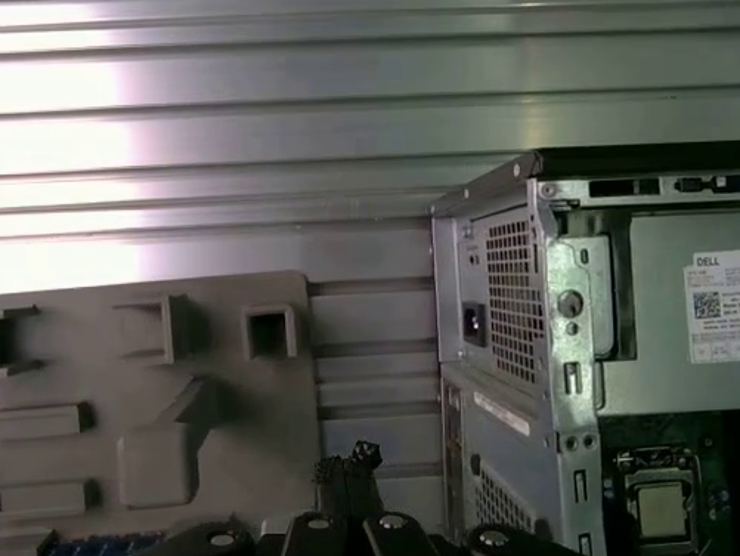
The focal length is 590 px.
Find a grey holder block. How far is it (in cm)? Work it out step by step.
Pixel: (158, 475)
Endpoints: (128, 432), (196, 452)
Size in the image = √((196 - 128)² + (452 - 432)²) = 71 px
Actual size ≈ 2.8 cm
Distance = focal length · actual size / size in the image = 590 · 2.8 / 71 = 23.3 cm
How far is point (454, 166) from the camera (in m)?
0.383
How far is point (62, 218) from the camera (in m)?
0.374
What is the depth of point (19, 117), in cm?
37.7
